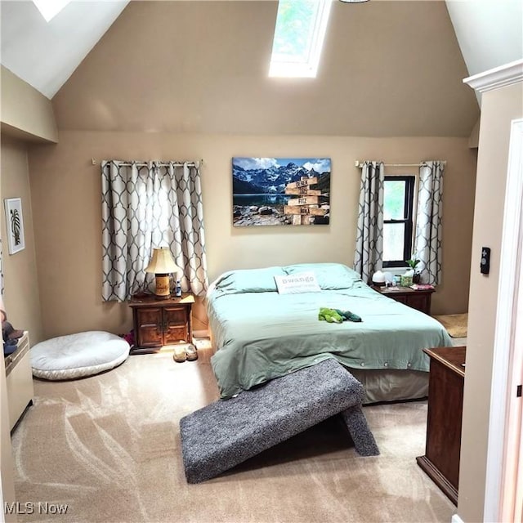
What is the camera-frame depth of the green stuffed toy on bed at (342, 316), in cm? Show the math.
Edge pixels: (318, 314), (361, 319)
True size parallel to the image plane ≈ 37.2 cm
Apparent size = sqrt((361 - 318)^2 + (319 - 314)^2) = 43 px
Focal length ≈ 470 px
Distance = focal length * true size / apparent size = 470 * 37.2 / 43 = 406.6 cm
